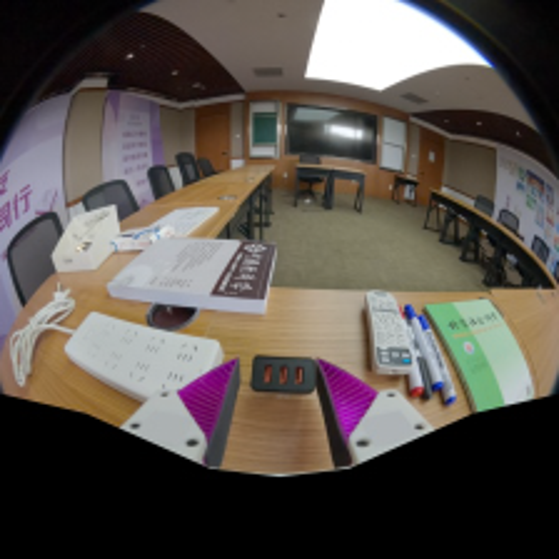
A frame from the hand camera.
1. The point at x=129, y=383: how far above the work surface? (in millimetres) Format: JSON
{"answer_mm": 28}
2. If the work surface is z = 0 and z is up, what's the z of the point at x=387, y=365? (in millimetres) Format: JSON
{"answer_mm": 24}
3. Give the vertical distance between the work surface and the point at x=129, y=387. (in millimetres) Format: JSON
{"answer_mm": 27}
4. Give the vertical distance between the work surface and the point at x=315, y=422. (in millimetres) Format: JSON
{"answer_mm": 0}
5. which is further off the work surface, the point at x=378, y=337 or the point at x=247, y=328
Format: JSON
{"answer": "point at x=378, y=337"}
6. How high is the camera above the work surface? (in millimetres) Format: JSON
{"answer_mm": 198}
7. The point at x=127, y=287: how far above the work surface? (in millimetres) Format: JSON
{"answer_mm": 24}
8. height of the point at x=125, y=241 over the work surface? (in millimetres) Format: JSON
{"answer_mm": 26}
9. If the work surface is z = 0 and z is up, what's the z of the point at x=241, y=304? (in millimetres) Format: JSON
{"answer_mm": 16}
